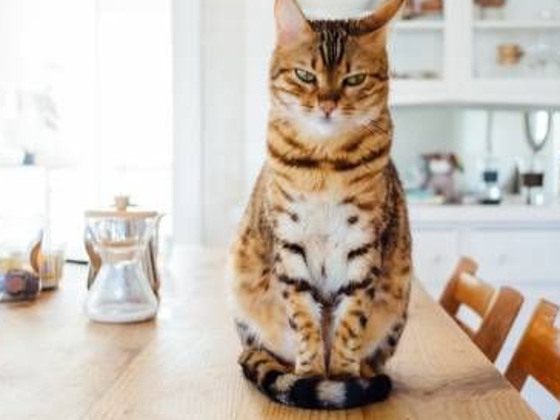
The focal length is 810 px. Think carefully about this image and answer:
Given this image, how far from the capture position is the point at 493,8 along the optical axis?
3.08 metres

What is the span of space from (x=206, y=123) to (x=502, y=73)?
3.79 ft

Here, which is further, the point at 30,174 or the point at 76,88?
the point at 76,88

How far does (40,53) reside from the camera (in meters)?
6.24

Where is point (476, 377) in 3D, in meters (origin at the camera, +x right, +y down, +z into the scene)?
(0.22, 0.19, 0.90)

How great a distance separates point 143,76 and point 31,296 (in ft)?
17.2

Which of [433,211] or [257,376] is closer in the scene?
[257,376]

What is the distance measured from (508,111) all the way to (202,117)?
4.02 feet

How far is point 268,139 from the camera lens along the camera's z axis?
848mm

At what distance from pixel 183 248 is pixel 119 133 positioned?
4.34 meters

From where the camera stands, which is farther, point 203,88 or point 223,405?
point 203,88

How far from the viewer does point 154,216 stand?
4.82ft

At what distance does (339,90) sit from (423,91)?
7.61 ft

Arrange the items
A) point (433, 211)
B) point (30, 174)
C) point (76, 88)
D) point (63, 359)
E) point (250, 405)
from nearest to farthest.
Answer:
point (250, 405)
point (63, 359)
point (433, 211)
point (30, 174)
point (76, 88)

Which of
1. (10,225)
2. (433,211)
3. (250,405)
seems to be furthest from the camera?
(433,211)

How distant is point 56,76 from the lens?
630cm

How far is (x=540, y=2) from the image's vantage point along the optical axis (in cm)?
310

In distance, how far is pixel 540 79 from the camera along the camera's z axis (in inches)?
118

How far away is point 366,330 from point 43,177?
5135 millimetres

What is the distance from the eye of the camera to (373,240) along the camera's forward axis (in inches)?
31.7

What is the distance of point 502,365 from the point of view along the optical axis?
2.92 metres

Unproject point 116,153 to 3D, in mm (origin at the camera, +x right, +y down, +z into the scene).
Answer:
(-1295, -455, 6475)

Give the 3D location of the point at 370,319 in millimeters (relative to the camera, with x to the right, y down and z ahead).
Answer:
(93, 113, 834)
